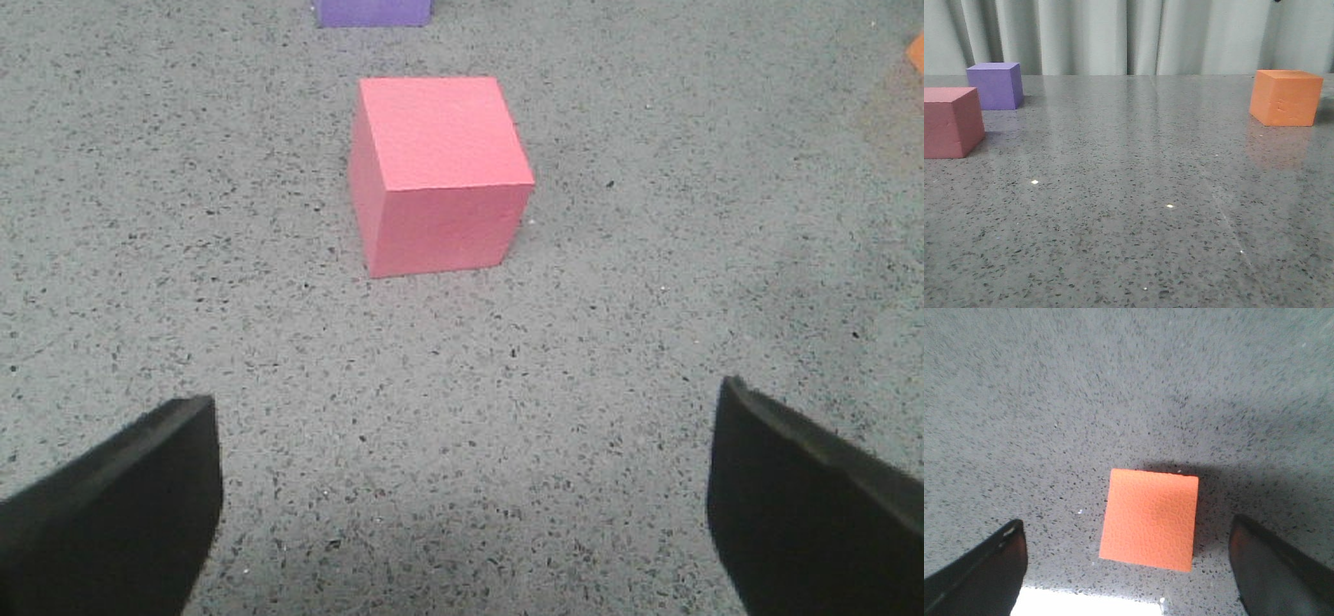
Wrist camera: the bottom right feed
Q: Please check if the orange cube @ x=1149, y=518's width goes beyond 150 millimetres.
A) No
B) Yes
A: A) No
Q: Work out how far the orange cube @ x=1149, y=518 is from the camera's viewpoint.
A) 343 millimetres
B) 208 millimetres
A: B) 208 millimetres
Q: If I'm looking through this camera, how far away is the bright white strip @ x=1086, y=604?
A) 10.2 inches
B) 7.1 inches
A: A) 10.2 inches
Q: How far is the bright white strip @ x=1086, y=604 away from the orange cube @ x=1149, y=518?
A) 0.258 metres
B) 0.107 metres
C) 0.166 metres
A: B) 0.107 metres
